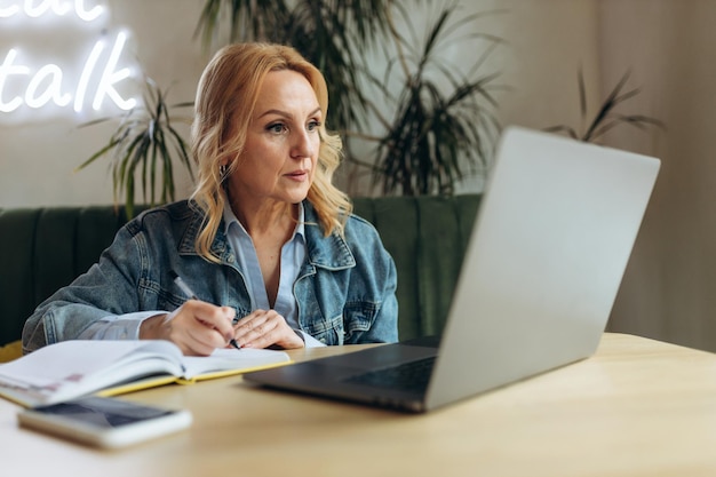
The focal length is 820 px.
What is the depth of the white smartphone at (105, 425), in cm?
78.6
